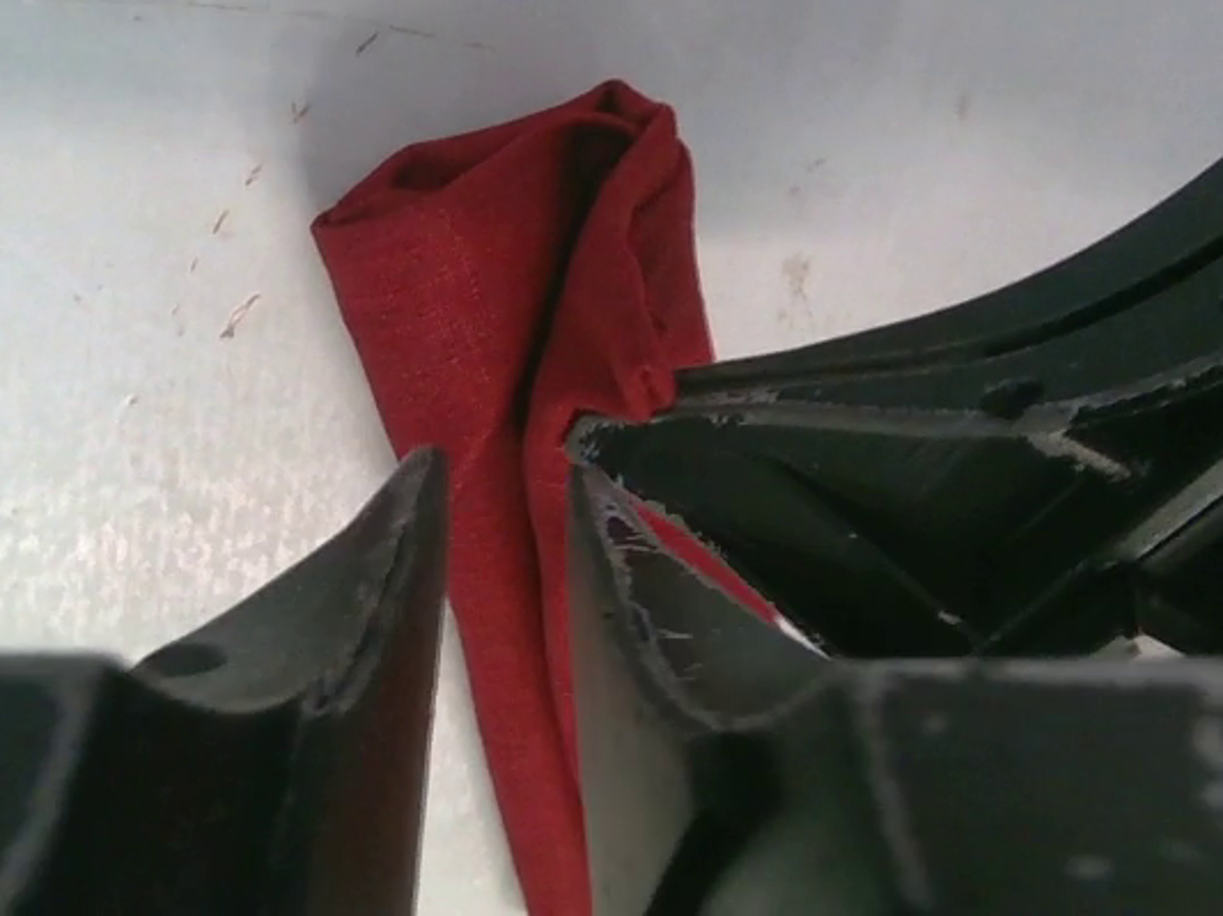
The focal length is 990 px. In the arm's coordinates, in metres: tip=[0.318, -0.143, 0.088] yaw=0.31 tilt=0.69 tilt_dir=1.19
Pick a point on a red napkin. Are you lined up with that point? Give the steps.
Red napkin: pixel (505, 244)
Spot straight below the gripper: (368, 365)
Offset right in the picture ≈ 0.023 m
Offset up in the picture ≈ 0.025 m
Picture right, in the arm's axes = (cos(yaw), sin(yaw)) = (cos(0.31), sin(0.31)) = (0.952, 0.305)
Picture up, in the arm's axes = (-sin(yaw), cos(yaw)) = (-0.305, 0.952)
Move = offset right × picture right + offset up × picture up = 0.023 × (0.952, 0.305) + 0.025 × (-0.305, 0.952) = (0.014, 0.031) m
New position = tip + move = (0.318, -0.143) + (0.014, 0.031) = (0.332, -0.112) m
Length of the move = √(0.014² + 0.031²) = 0.034 m
Lined up (within 0.02 m)? 0.034 ≥ 0.02, so no
